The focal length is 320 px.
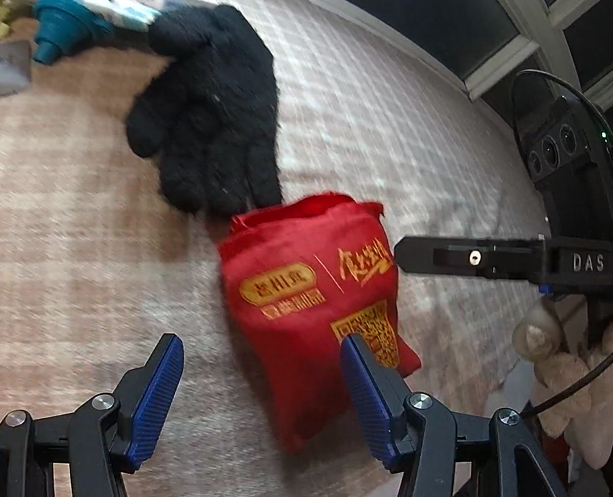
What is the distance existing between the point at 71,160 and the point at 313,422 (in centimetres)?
20.0

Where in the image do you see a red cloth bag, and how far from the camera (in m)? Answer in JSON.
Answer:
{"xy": [310, 311], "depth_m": 0.142}

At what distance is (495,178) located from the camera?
2.033 feet

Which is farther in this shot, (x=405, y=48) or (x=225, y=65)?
(x=405, y=48)

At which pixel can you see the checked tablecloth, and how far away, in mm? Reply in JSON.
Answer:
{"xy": [10, 234], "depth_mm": 110}

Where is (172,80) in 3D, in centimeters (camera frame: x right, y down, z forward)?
(-8.1, -10.8, 16.9)

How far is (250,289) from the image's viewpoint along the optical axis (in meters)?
0.14

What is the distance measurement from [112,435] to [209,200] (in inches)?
5.49

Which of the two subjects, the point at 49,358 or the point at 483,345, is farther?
the point at 483,345

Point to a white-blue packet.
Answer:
[103,2]

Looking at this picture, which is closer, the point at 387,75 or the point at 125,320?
the point at 125,320

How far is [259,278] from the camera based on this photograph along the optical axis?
0.14 metres

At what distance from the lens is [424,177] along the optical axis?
370 mm

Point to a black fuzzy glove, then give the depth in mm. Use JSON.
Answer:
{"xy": [212, 110], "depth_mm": 180}

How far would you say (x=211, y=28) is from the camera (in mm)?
181

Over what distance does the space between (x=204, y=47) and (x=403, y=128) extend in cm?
30.4

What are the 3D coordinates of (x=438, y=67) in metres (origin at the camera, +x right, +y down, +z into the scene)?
(0.388, -0.504, 0.736)

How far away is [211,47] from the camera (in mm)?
179

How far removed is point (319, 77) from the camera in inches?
13.17

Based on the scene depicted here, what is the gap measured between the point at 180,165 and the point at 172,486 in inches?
6.75

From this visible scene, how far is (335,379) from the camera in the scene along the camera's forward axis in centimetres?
14.2
